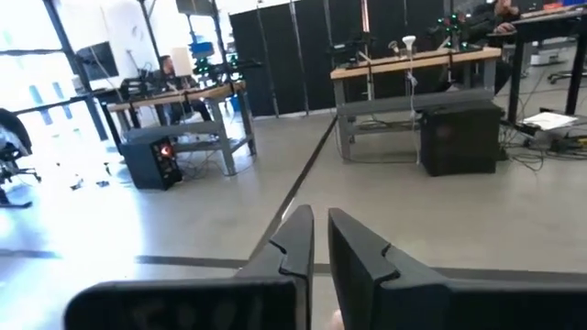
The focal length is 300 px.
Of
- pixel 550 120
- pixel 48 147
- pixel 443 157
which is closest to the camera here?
pixel 443 157

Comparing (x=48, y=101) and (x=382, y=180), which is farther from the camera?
(x=48, y=101)

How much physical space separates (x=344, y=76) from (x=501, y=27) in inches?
55.45

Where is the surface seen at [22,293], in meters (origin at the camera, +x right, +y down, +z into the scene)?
(-1.558, 0.718, 1.677)

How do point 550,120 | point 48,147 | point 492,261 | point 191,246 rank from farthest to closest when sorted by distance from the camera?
point 48,147, point 550,120, point 191,246, point 492,261

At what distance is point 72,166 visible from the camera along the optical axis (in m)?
3.75

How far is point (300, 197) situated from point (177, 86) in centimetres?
174.6

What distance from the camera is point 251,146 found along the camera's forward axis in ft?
11.09

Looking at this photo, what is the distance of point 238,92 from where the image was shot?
3060 mm

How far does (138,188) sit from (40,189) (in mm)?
1475

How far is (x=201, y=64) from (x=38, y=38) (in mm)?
2839

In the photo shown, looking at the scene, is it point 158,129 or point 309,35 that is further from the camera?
point 309,35

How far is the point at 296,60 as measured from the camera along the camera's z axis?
448.6cm

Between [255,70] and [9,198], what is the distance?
344.4cm

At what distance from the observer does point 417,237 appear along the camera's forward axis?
5.203 feet

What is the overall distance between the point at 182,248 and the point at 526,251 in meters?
1.85

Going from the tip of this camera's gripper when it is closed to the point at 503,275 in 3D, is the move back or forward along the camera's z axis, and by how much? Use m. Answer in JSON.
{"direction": "forward", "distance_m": 1.150}

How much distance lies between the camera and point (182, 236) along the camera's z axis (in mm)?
1991

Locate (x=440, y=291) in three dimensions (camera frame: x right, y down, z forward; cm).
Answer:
(1.9, 1.7, 4.0)

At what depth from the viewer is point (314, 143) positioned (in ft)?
11.19

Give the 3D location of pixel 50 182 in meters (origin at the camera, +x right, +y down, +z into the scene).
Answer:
(-2.954, 0.183, 3.539)

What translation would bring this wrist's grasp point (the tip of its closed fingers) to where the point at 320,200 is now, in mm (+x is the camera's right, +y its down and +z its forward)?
(166, 216, 2042)

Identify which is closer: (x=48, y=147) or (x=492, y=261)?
(x=492, y=261)

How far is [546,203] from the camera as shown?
1.67m

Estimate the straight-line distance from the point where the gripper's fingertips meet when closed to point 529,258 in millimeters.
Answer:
1657

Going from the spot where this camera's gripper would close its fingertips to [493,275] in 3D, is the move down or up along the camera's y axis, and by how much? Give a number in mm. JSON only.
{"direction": "down", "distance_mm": 447}

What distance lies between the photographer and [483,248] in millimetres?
1433
